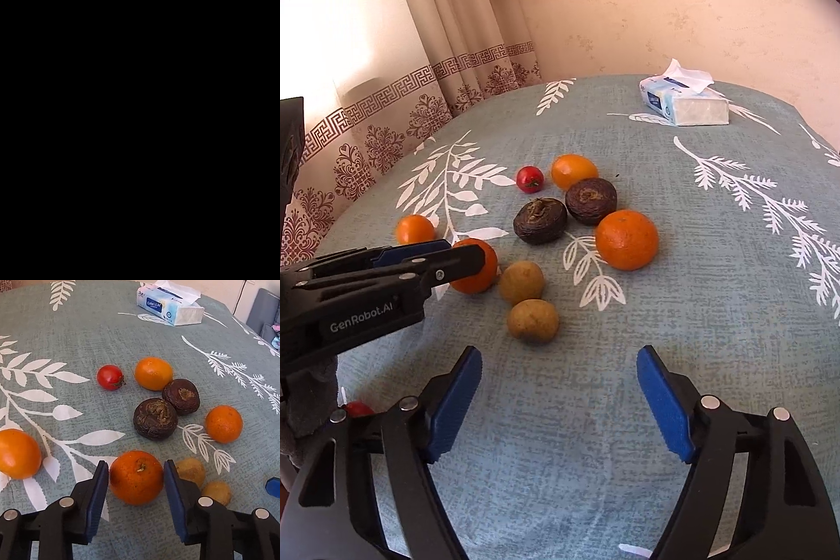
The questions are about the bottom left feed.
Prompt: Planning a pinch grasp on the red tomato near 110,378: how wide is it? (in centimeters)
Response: Around 2.7 cm across.

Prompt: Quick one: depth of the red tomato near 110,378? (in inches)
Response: Somewhere near 7.6 in.

